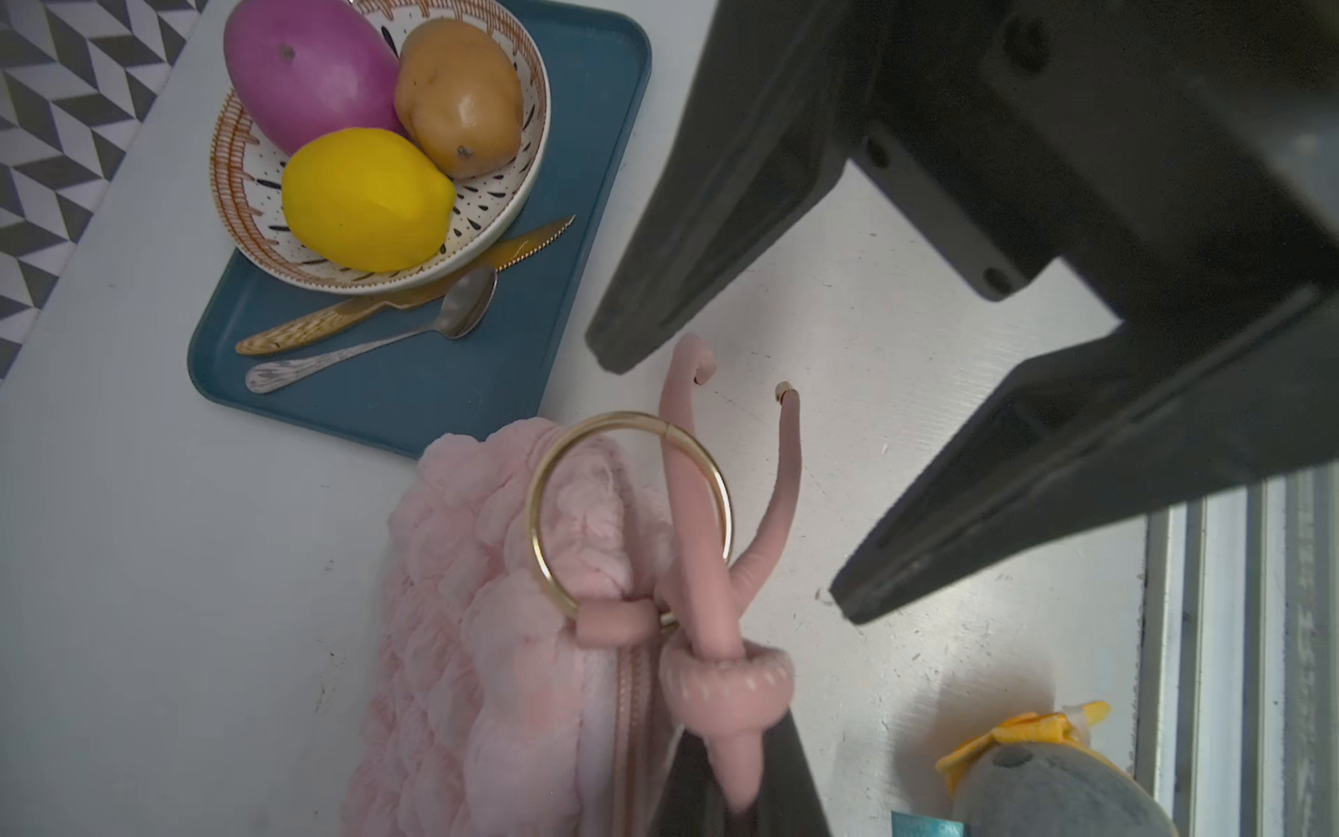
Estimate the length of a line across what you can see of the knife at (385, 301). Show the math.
Actual size ≈ 20.4 cm
Endpoints: (244, 355), (558, 236)
Apparent size = √((558 - 244)² + (355 - 236)²) = 336 px
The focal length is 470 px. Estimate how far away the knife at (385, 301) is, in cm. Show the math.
Distance from the camera = focal length × actual size / apparent size = 470 × 20.4 / 336 = 28.5 cm
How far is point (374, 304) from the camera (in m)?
0.281
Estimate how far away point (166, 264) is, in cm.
31.6
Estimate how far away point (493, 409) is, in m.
0.271
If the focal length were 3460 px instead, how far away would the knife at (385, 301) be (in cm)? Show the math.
Distance from the camera = focal length × actual size / apparent size = 3460 × 20.4 / 336 = 210.1 cm
